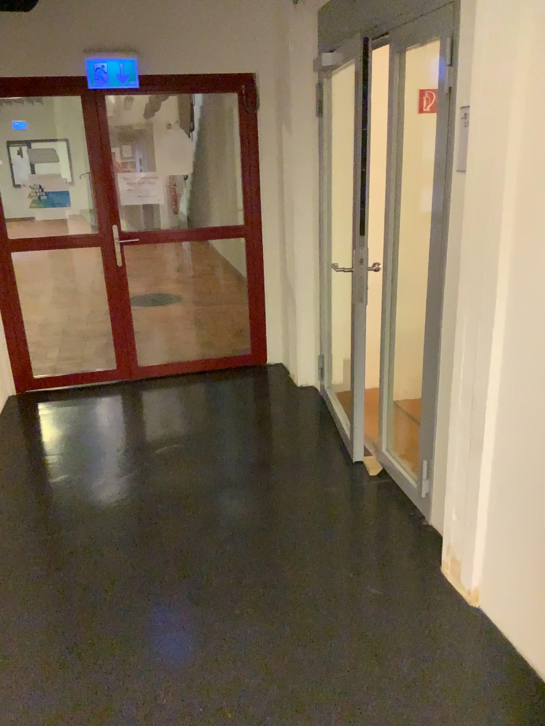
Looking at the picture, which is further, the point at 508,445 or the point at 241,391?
the point at 241,391

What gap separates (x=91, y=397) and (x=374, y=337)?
7.25 ft

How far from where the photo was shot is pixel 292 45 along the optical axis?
382cm

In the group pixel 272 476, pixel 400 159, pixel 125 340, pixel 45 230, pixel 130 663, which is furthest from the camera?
pixel 125 340

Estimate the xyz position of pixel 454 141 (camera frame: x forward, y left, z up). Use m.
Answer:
(2.11, -0.64, 0.75)

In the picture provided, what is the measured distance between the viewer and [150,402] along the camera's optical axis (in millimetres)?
4137

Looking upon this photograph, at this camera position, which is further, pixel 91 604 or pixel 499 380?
pixel 91 604

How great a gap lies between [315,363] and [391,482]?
1328 mm

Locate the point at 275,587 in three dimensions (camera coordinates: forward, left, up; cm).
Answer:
(232, -2, -90)

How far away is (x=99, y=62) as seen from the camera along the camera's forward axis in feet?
12.4

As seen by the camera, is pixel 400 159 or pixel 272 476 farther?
pixel 272 476

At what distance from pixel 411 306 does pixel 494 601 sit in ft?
4.84

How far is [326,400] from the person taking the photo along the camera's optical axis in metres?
4.02

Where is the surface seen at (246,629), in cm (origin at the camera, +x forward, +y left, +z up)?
(212, 9, -97)

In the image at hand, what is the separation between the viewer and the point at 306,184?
12.8 ft

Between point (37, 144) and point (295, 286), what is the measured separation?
195 centimetres

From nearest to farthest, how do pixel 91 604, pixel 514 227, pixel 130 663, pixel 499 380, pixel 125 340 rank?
pixel 514 227 < pixel 499 380 < pixel 130 663 < pixel 91 604 < pixel 125 340

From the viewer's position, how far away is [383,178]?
110 inches

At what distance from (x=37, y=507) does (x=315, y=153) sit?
251 centimetres

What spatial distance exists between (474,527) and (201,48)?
11.3 feet

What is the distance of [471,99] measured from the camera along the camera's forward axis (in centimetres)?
188

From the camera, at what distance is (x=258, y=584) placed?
2344 millimetres

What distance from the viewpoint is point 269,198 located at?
434cm
